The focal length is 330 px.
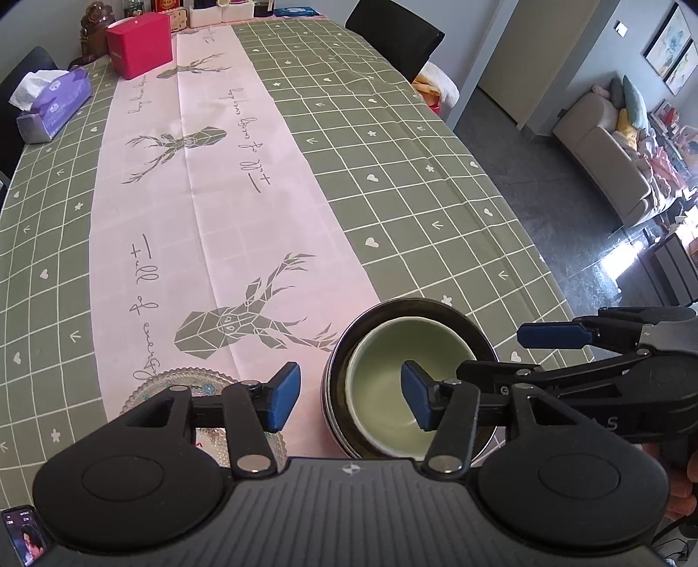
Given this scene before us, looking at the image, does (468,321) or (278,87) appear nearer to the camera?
(468,321)

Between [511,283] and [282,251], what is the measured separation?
11.16 inches

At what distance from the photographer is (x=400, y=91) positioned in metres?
0.538

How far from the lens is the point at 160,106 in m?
0.416

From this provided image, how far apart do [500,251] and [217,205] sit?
36.1 cm

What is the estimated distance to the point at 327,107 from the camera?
1.565 ft

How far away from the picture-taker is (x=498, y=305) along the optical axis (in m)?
0.362

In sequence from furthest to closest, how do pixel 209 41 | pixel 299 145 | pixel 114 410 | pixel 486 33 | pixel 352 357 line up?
pixel 486 33 → pixel 209 41 → pixel 299 145 → pixel 114 410 → pixel 352 357

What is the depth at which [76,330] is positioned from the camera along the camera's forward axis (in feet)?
0.810

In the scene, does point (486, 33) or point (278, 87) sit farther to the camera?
point (486, 33)

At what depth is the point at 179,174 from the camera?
0.357m

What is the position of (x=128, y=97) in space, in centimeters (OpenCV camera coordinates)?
(-41.6, -36.5, 42.1)

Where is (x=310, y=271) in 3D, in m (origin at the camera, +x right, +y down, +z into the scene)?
(-0.040, -0.021, 0.332)

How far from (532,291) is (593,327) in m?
0.249

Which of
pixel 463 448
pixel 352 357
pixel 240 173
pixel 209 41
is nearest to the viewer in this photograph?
pixel 463 448

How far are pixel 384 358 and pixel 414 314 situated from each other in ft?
0.123

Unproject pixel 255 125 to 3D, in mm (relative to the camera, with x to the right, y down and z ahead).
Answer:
(-140, -245, 422)

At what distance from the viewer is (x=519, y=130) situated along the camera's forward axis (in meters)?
2.104

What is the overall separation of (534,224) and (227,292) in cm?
176.4

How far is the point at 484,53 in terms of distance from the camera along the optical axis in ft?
3.716

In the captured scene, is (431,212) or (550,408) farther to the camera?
(431,212)

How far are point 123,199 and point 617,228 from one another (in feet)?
9.020

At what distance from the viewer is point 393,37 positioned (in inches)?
23.88
